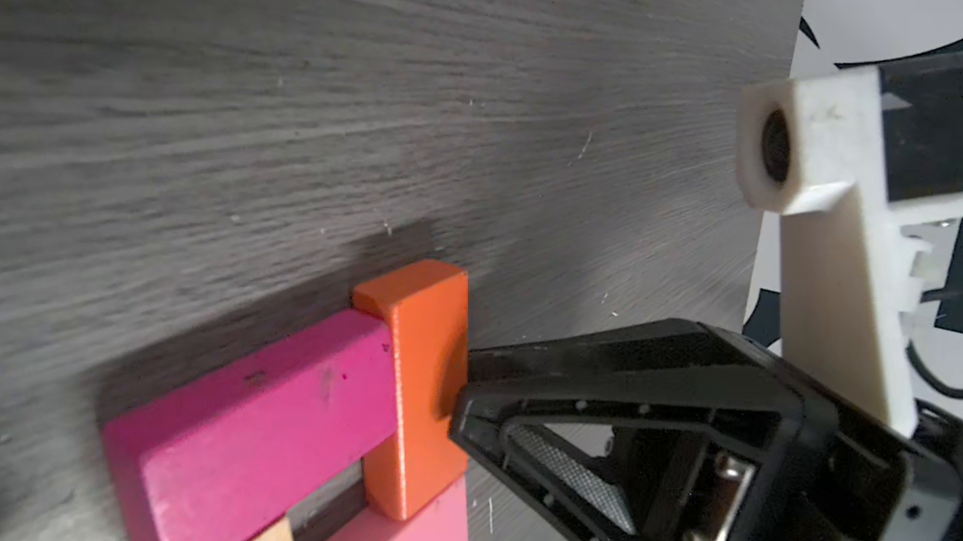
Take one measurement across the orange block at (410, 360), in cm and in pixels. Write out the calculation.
True span ~ 6.5 cm
Edge pixels: (410, 264), (410, 518)
Span in the image = 518 - 264 = 254 px
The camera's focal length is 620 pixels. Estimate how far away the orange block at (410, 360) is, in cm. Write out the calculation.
Distance from the camera = focal length * true span / span in the image = 620 * 6.5 / 254 = 15.9 cm
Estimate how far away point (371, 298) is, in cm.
14.7
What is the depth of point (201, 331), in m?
0.123
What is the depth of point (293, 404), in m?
0.127
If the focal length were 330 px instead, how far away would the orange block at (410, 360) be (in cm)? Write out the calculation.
Distance from the camera = focal length * true span / span in the image = 330 * 6.5 / 254 = 8.4 cm
